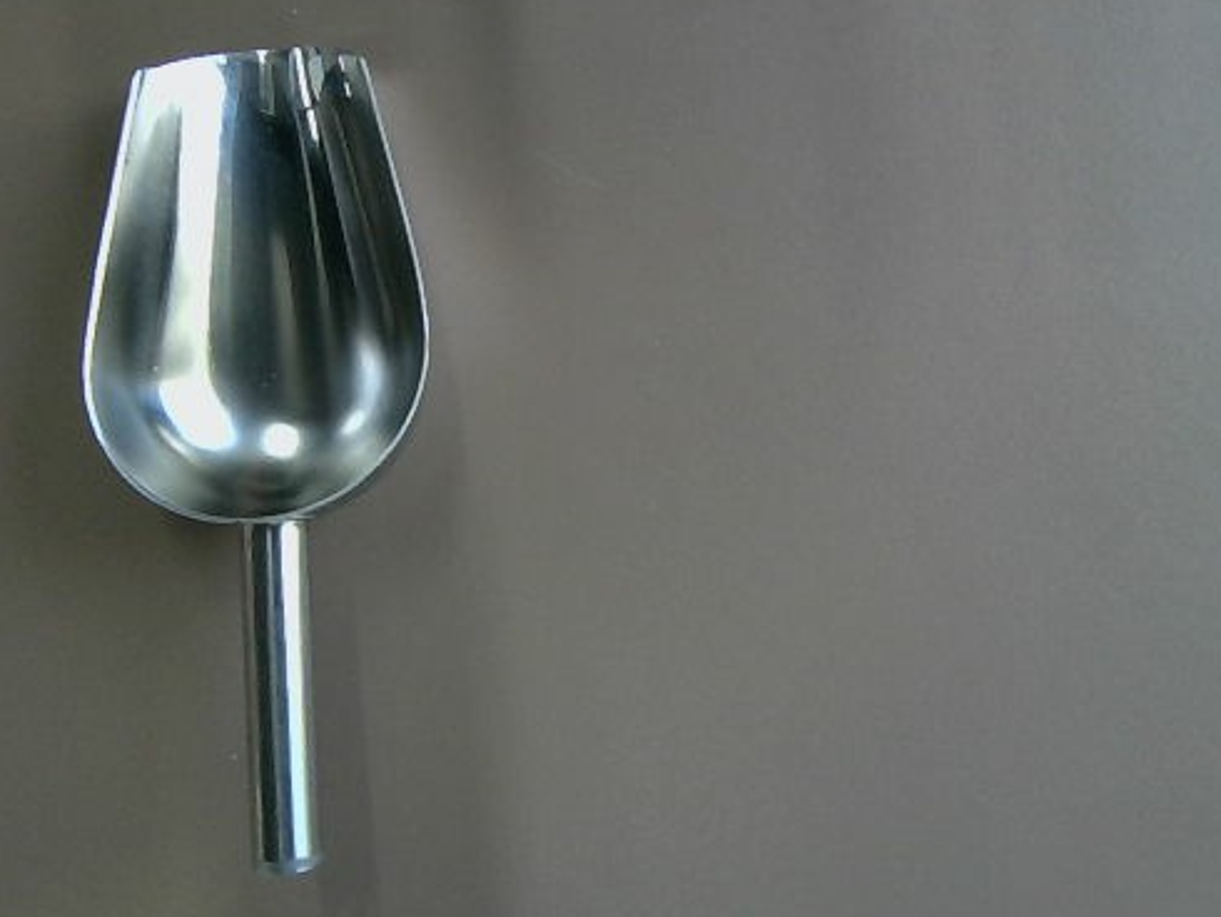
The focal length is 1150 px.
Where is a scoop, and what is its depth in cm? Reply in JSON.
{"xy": [255, 315], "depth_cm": 33.3}
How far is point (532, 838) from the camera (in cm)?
36.3
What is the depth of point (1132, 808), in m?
0.358
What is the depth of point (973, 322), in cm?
35.4
